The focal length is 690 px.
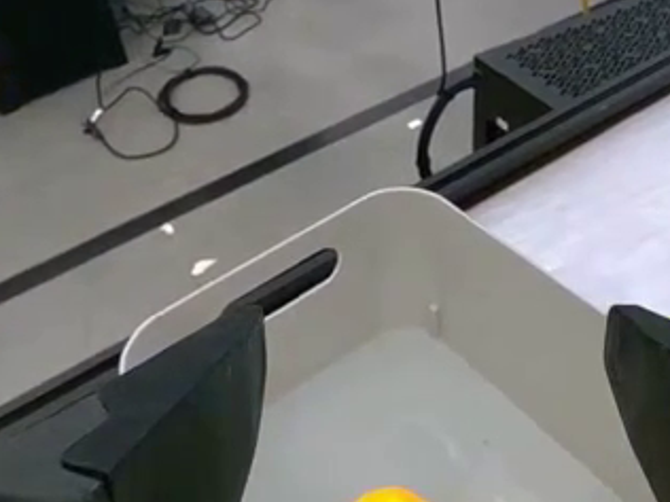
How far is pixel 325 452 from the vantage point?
29.4cm

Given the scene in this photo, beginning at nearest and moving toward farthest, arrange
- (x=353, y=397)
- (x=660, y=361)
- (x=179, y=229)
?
(x=660, y=361)
(x=353, y=397)
(x=179, y=229)

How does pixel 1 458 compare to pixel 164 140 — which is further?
pixel 164 140

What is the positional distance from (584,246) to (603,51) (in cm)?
77.7

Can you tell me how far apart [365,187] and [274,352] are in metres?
1.48

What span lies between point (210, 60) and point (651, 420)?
2.37m

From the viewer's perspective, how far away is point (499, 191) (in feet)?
1.32

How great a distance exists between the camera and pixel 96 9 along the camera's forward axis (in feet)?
7.29

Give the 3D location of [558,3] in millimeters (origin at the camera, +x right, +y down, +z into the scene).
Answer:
(789, -873, 2348)

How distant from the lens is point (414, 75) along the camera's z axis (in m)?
2.11

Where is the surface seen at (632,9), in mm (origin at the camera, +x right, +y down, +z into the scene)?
(498, -404, 1106)

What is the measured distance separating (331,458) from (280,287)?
7.6 centimetres

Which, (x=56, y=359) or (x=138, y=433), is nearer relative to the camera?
(x=138, y=433)

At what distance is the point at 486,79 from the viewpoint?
1054mm

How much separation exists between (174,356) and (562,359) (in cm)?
20.2

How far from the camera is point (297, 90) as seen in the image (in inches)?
83.72

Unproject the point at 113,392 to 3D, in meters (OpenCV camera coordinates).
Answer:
(-0.024, 0.015, 0.076)

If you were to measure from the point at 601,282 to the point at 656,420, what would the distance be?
27.3 cm

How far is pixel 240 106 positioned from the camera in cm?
209.2

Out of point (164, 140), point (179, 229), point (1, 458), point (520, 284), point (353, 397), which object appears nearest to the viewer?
point (1, 458)

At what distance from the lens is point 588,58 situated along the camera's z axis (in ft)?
3.33

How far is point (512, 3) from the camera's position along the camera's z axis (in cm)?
238.6

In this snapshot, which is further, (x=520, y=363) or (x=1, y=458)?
(x=520, y=363)
